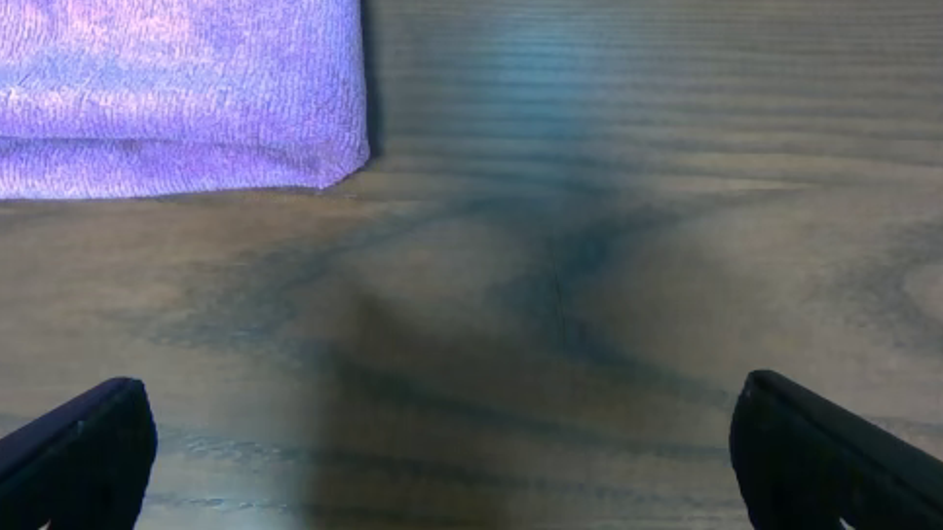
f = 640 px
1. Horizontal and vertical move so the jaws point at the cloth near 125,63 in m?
0.098 m to the left, then 0.017 m up
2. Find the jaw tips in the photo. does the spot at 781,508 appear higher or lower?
lower
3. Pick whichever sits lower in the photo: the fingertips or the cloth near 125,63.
the fingertips
